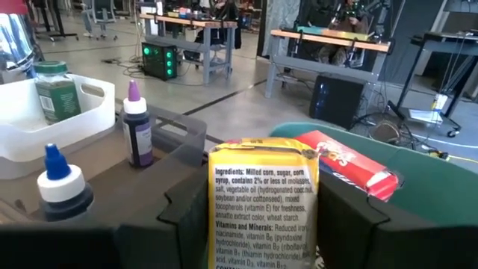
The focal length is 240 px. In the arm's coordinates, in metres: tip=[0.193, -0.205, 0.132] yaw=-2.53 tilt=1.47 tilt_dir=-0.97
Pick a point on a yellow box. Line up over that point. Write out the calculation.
Yellow box: pixel (261, 205)
Spot straight below the gripper: (260, 174)
Gap right in the picture ≈ -0.002 m
Gap up in the picture ≈ -0.025 m
Picture right, in the arm's axes = (cos(yaw), sin(yaw)) = (cos(-2.53), sin(-2.53)) = (-0.819, -0.574)
Picture up, in the arm's axes = (-sin(yaw), cos(yaw)) = (0.574, -0.819)
Move = gap right × picture right + gap up × picture up = -0.002 × (-0.819, -0.574) + (-0.025) × (0.574, -0.819) = (-0.013, 0.022) m
Target = tip + move = (0.193, -0.205) + (-0.013, 0.022) = (0.180, -0.183) m
Length of the move = √((-0.013)² + 0.022²) = 0.026 m
Lined up before the move (within 0.02 m)? 0.026 ≥ 0.02, so no
